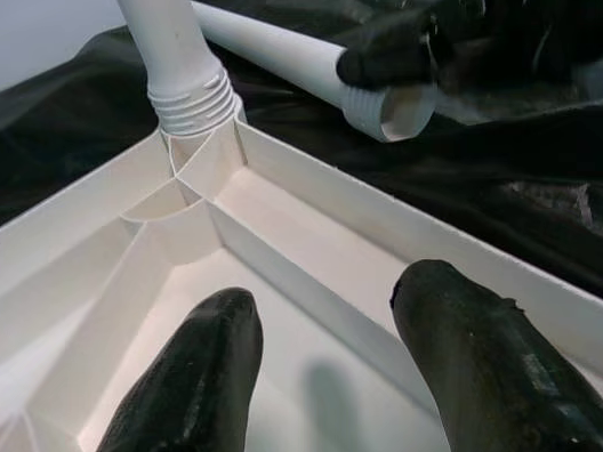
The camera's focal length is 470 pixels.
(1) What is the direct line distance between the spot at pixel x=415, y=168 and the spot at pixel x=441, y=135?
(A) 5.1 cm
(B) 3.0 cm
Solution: B
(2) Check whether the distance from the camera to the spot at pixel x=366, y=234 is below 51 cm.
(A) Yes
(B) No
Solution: A
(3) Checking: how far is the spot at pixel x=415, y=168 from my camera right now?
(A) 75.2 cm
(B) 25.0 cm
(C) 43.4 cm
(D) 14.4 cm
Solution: B
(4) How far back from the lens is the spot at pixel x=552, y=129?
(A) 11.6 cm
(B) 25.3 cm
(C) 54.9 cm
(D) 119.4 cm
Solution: B
